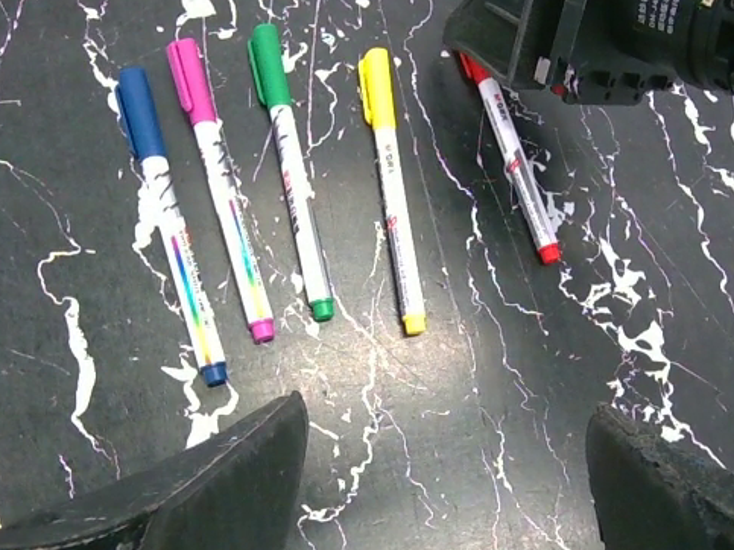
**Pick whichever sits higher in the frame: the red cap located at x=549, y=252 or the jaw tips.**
In the frame, the red cap located at x=549, y=252 appears higher than the jaw tips.

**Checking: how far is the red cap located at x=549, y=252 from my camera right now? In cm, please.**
Looks like 30.1 centimetres.

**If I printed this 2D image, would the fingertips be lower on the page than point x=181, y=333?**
Yes.

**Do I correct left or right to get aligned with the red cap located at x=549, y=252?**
Right, judging by the image.

